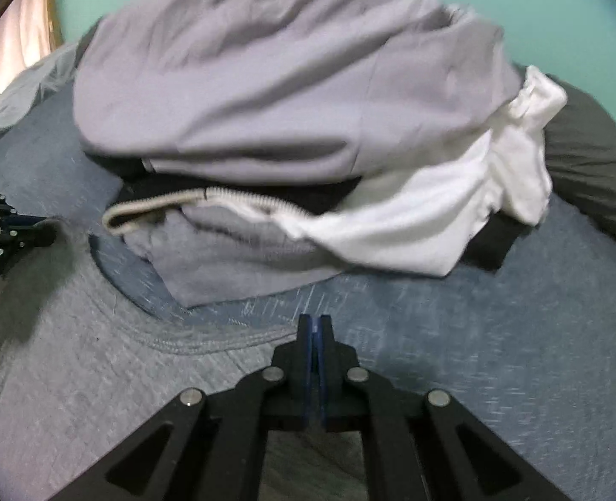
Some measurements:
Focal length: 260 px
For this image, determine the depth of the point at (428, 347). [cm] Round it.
16
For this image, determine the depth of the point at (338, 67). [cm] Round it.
15
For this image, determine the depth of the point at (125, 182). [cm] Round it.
18
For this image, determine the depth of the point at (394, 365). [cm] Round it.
15
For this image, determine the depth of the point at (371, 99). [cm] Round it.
15
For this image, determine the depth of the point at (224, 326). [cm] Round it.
15
